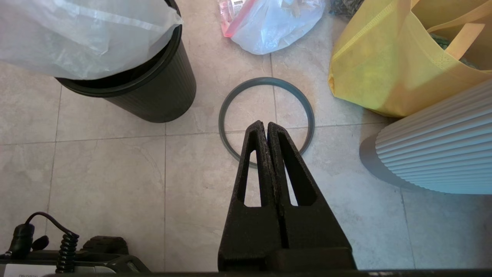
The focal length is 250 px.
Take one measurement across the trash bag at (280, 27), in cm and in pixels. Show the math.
Physical size ≈ 25.1 cm
Edges: (222, 27), (312, 27)
Size in the image = 312 - 222 = 90 px
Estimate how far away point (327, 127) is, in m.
0.667
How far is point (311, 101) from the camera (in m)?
0.683
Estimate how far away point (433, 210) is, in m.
0.626
